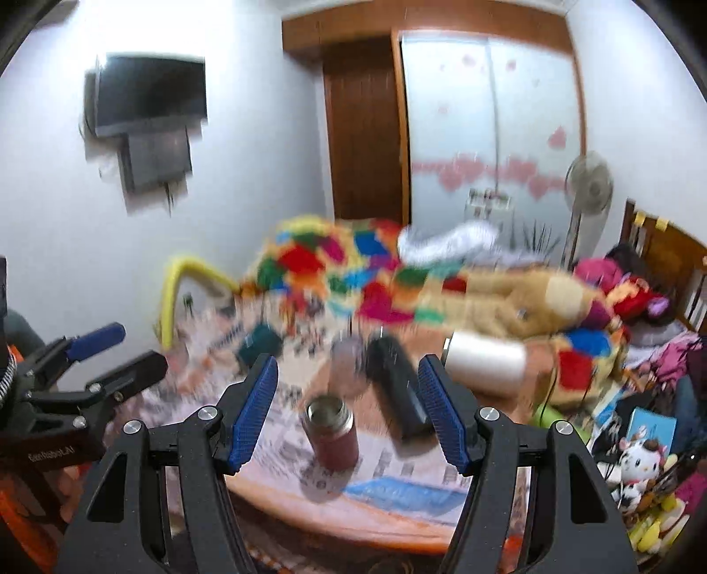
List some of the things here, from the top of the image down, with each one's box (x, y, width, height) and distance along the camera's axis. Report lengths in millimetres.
1. colorful blanket: [255, 216, 212, 108], 1063 mm
2. yellow foam tube: [159, 256, 80, 94], 1283 mm
3. beige teddy bear: [418, 268, 195, 72], 662 mm
4. white paper roll: [442, 331, 85, 66], 361 mm
5. black bottle: [366, 332, 67, 109], 415 mm

